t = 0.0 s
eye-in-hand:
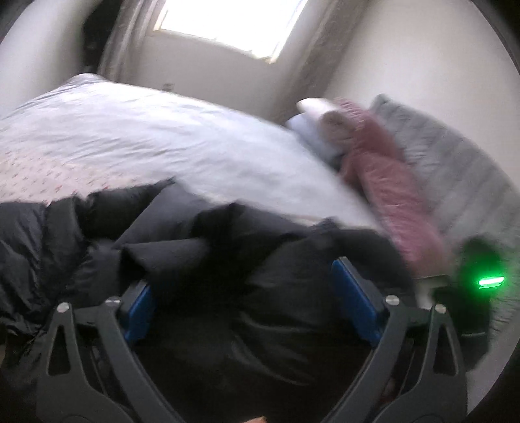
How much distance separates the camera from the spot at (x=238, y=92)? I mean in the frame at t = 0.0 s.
189.8 cm.
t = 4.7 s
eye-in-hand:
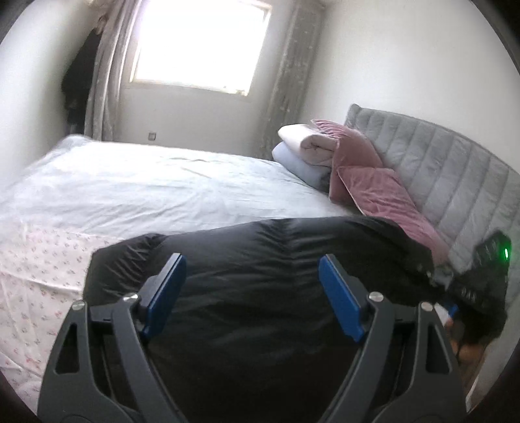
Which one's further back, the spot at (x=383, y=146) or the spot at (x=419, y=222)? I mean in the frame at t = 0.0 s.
The spot at (x=383, y=146).
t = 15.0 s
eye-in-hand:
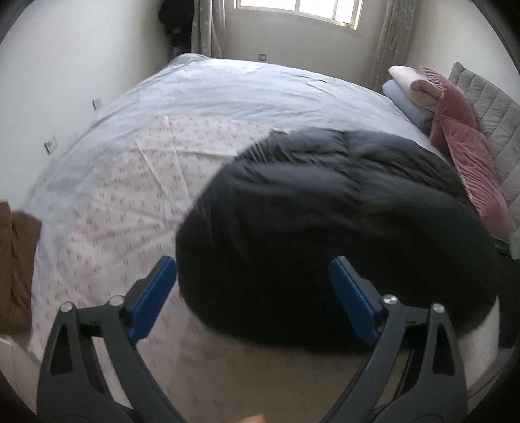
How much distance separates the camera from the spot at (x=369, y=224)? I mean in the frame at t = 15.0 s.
14.9 cm.
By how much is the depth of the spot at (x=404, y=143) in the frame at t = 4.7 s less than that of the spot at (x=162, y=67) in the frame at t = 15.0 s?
56.8 cm.
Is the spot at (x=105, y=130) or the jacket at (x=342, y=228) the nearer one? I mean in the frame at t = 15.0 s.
The jacket at (x=342, y=228).
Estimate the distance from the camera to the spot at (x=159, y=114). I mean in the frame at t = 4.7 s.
179.5 cm.
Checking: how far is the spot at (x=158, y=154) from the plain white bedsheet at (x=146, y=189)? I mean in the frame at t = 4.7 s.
44.5 cm.
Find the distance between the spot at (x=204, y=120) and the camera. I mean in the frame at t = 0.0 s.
79.4 cm.
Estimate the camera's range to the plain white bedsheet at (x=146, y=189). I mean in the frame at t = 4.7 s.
62.2 cm.
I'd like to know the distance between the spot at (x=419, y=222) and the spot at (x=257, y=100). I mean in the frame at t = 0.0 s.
197.6 cm.
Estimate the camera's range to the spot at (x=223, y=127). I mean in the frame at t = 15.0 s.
53.0 cm.
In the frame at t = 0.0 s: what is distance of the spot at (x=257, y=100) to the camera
200.0 cm.
